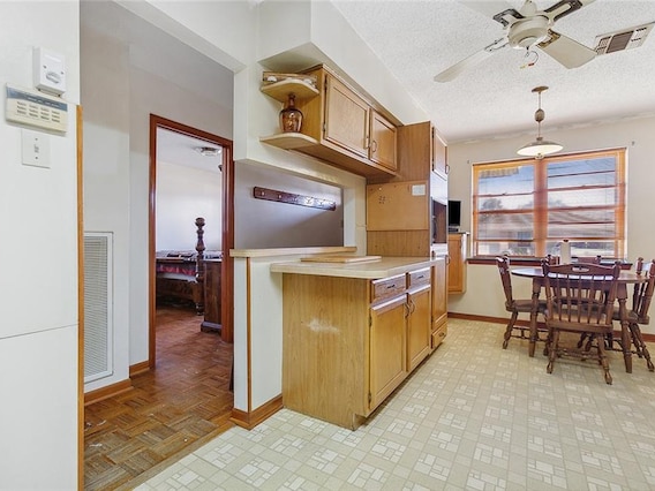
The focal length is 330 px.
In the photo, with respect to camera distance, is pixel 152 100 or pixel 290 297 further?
pixel 152 100

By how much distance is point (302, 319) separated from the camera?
6.86 feet

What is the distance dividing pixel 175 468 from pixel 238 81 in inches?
83.7

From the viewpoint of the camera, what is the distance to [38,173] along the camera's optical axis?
118cm

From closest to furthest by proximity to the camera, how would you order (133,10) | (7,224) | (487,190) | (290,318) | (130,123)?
(7,224) → (133,10) → (290,318) → (130,123) → (487,190)

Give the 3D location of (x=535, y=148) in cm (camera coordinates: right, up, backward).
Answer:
(207, 97, -319)

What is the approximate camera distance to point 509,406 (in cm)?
214

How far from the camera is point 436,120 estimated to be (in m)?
3.99

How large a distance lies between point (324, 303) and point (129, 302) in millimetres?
1665

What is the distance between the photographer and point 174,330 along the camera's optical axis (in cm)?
398

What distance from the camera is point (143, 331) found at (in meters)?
2.75

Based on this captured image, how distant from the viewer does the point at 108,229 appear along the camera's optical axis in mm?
2347

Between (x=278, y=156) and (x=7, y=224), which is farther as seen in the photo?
(x=278, y=156)

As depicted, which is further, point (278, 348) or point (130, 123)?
point (130, 123)

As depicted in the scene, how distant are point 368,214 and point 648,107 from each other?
10.8 feet

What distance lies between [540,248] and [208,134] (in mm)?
4246

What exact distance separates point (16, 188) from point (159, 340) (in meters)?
2.84

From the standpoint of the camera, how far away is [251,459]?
165 centimetres

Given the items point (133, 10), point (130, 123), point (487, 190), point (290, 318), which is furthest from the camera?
point (487, 190)

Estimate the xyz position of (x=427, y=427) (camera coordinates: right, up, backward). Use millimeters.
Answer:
(587, -1064, -1901)

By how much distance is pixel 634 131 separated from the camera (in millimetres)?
3649

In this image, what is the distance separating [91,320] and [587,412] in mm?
3310

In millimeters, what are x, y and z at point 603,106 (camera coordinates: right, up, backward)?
(2987, 1501, -3442)
